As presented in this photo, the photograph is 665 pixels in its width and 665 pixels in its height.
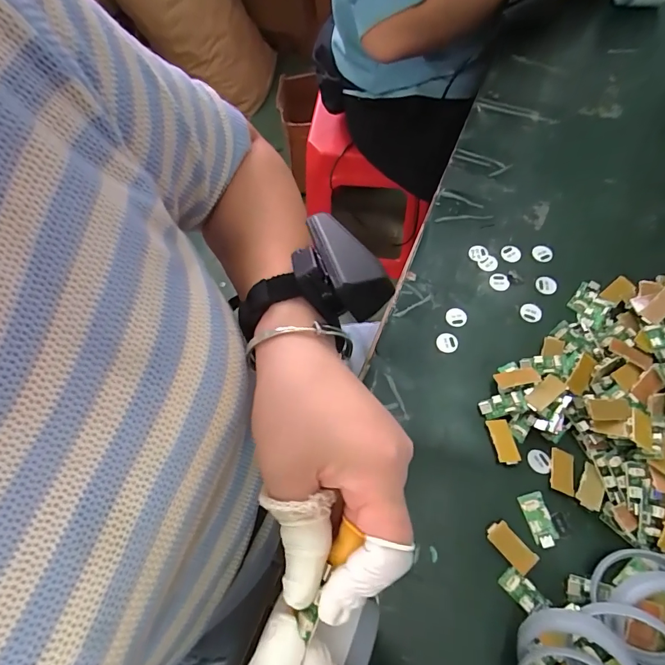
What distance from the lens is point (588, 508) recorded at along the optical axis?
272 mm

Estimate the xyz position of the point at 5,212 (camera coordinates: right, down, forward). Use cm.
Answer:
(-12.1, -4.5, 15.2)

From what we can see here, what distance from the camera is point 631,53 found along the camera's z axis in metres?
0.529

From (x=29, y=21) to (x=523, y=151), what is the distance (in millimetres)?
434

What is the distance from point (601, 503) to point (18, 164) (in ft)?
1.201

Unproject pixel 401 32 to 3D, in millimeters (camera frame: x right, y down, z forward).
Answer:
(90, -393, 536)

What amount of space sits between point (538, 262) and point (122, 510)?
0.369m

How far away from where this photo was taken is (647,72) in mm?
504

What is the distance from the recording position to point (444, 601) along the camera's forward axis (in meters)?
0.261

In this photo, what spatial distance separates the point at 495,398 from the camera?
307mm

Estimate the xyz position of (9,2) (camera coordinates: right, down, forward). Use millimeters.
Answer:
(-120, -122, 151)

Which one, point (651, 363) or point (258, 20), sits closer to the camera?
point (651, 363)

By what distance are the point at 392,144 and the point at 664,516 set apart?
0.806 m

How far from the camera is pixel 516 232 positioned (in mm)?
387

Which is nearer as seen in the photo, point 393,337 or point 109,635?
point 109,635

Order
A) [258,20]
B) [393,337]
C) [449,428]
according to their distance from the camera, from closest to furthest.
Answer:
[449,428], [393,337], [258,20]

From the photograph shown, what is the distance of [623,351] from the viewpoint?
31.9 centimetres

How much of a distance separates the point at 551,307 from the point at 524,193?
0.130 metres

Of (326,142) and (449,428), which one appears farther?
(326,142)

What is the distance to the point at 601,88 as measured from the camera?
0.518m

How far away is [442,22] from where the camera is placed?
0.581 metres

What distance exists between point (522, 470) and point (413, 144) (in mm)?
750

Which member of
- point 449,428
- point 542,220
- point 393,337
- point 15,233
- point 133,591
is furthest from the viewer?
point 542,220
